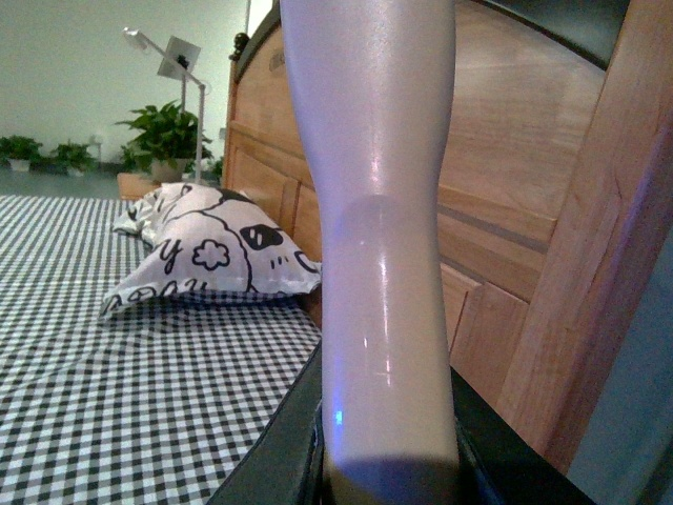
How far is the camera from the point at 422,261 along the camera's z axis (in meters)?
0.077

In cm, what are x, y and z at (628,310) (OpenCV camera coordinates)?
(27.7, 5.1, 39.4)

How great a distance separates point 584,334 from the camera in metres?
0.384

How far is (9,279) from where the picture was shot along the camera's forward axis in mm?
834

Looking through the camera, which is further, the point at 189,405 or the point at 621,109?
the point at 189,405

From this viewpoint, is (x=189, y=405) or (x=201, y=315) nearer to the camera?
(x=189, y=405)

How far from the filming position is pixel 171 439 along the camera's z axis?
20.27 inches

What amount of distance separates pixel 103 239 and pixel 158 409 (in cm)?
71.5

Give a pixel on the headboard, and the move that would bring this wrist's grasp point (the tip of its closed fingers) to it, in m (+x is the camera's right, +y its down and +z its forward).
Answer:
(526, 242), offset (0.193, -0.039, 0.342)

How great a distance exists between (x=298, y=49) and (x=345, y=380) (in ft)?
0.240

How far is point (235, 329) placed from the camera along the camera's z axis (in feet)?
2.561

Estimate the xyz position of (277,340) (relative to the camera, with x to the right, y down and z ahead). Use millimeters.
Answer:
(-109, 152, 768)

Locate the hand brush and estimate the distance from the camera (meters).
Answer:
(379, 210), 0.079 meters

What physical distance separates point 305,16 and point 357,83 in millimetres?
24

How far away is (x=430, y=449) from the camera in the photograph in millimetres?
67

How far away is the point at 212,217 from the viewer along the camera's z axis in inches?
33.71

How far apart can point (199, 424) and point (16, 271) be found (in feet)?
2.036

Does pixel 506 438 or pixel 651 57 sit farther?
pixel 651 57

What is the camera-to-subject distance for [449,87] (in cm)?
9.1
